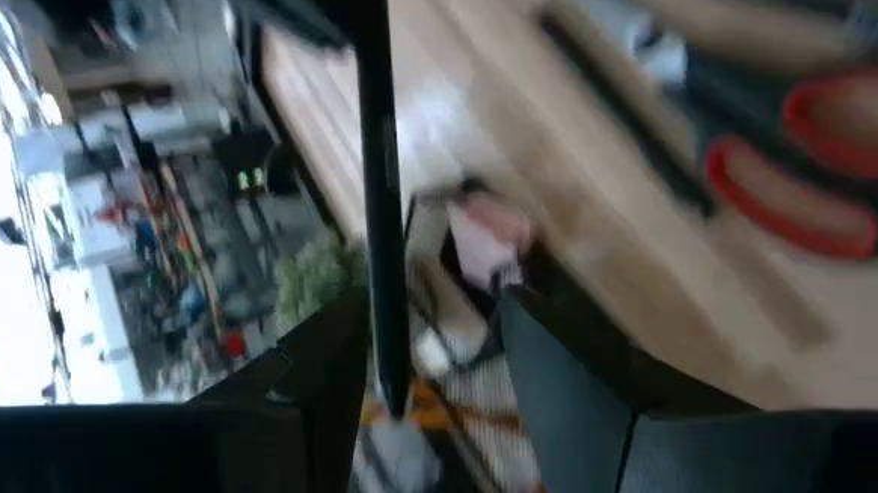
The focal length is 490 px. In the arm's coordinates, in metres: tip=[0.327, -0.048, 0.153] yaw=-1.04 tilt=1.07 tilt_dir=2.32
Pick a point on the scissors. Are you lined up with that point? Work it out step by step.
Scissors: pixel (791, 174)
Where the gripper would land, going straight down: (815, 165)
Gap right in the picture ≈ -0.006 m
Gap up in the picture ≈ -0.006 m
Picture right, in the arm's axes = (cos(yaw), sin(yaw)) = (cos(-1.04), sin(-1.04)) = (0.506, -0.862)
Picture up, in the arm's axes = (-sin(yaw), cos(yaw)) = (0.862, 0.506)
Move = gap right · picture right + gap up · picture up = -0.006 · (0.506, -0.862) + (-0.006) · (0.862, 0.506) = (-0.008, 0.002) m
Target = tip + move = (0.327, -0.048) + (-0.008, 0.002) = (0.319, -0.046) m
Length of the move = √((-0.008)² + 0.002²) = 0.008 m
Lined up (within 0.02 m)? 0.008 < 0.02, so yes
